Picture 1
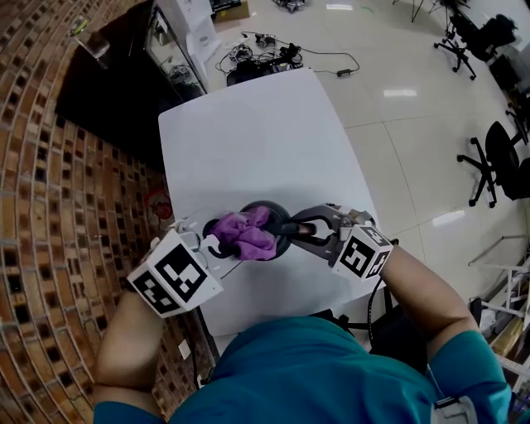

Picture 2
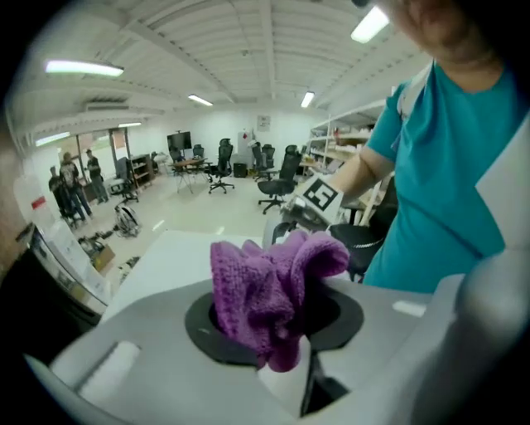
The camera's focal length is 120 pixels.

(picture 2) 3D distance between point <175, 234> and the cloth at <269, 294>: 0.62 m
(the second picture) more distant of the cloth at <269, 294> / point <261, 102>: point <261, 102>
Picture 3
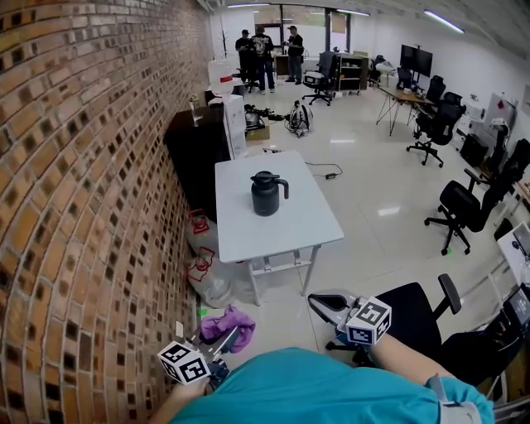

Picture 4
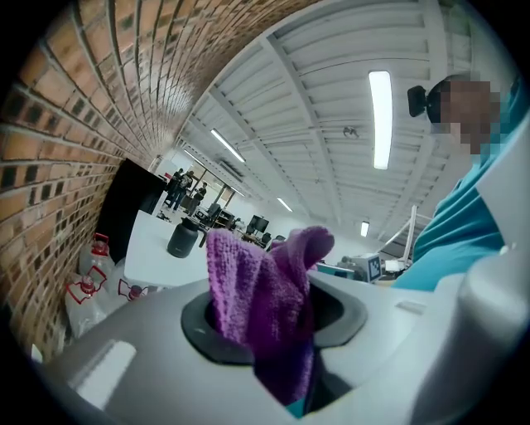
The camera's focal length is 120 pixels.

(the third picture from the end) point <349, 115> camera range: 1.62 m
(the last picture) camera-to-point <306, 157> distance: 2.56 m
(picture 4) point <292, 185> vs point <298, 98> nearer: point <298, 98>
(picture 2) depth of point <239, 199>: 2.62 m
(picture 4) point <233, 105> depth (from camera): 2.02 m
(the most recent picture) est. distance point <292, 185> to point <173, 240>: 3.92 m
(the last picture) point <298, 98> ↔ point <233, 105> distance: 1.47 m
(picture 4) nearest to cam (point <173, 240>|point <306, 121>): point <173, 240>
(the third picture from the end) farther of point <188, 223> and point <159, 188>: point <159, 188>
